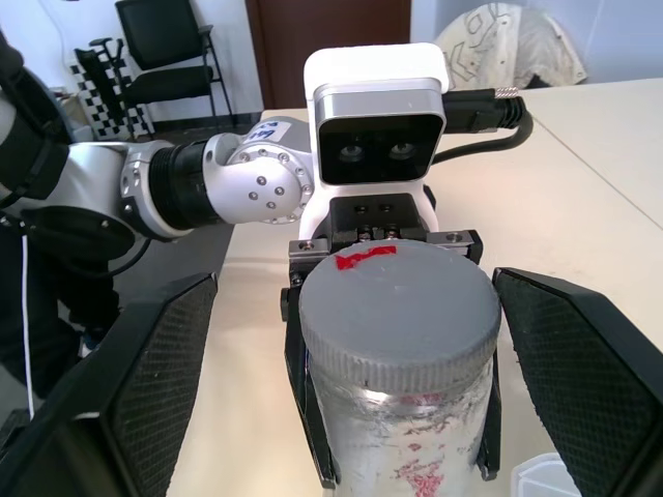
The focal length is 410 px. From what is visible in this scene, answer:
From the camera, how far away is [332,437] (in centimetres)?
10.2

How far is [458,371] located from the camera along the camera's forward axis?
81 millimetres

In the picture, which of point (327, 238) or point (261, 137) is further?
point (261, 137)

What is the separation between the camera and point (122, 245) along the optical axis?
0.931 feet

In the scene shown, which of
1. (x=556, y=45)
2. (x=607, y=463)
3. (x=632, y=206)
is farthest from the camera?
(x=556, y=45)

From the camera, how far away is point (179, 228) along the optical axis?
11.06 inches

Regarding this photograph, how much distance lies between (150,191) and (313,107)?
6.63 inches

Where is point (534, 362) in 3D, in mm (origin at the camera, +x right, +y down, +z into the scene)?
(43, 24, 83)

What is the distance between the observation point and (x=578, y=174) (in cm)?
44.6

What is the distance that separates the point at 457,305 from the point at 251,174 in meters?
0.18

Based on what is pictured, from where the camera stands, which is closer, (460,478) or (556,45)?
(460,478)

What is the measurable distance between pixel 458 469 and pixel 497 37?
133.6 centimetres

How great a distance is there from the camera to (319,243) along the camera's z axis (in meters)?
0.17

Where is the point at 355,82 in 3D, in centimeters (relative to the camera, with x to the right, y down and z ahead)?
(1.0, -5.2, 12.7)

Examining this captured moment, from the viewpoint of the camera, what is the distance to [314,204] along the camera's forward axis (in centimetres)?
18.2

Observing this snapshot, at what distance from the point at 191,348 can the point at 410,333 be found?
0.148ft

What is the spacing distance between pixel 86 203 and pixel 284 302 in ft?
0.56

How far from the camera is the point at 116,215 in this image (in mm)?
271

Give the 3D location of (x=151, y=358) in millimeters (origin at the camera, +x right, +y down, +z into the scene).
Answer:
(-27, 18, 65)

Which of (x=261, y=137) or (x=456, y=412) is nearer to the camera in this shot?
(x=456, y=412)

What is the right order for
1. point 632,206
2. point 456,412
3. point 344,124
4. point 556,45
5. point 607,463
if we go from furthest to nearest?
point 556,45
point 632,206
point 344,124
point 456,412
point 607,463

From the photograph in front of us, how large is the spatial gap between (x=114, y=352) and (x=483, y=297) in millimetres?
75

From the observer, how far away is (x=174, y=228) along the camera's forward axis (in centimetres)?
28.0
